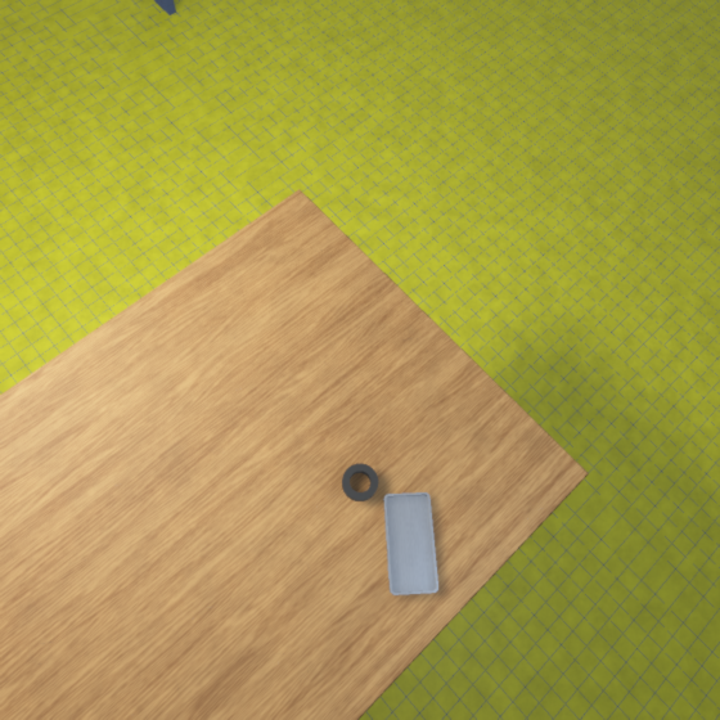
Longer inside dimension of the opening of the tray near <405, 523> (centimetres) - 13 cm
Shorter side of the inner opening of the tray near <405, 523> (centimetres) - 6 cm
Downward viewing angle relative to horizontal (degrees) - 69 degrees
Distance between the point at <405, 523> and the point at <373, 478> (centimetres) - 8 cm
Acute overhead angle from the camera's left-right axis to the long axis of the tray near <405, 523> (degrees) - 87 degrees
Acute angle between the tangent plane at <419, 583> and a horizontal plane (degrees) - 1 degree
